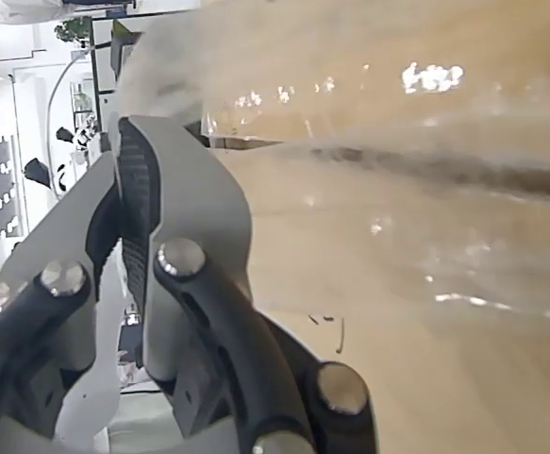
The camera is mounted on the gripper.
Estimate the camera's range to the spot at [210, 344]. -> 79 millimetres
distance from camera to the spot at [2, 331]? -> 67 millimetres
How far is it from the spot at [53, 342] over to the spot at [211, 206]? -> 42 millimetres
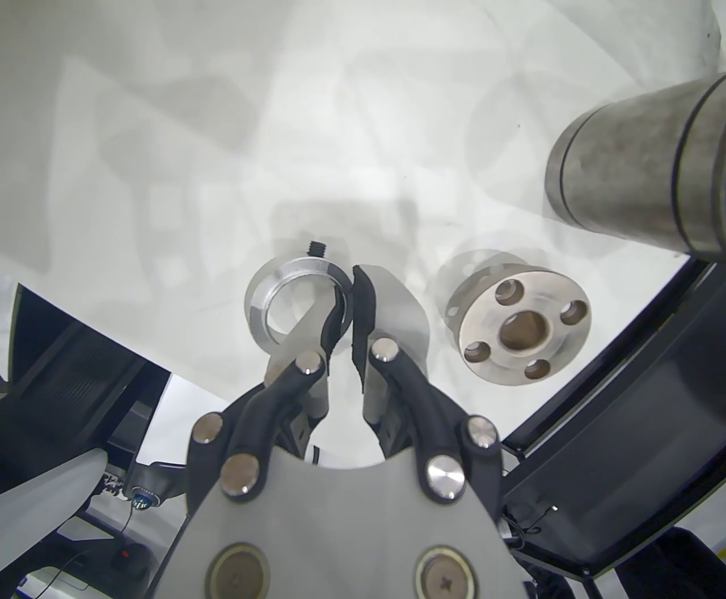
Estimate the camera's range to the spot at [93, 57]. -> 108 millimetres
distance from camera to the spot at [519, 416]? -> 156 millimetres
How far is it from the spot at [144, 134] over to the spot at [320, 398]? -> 140 millimetres
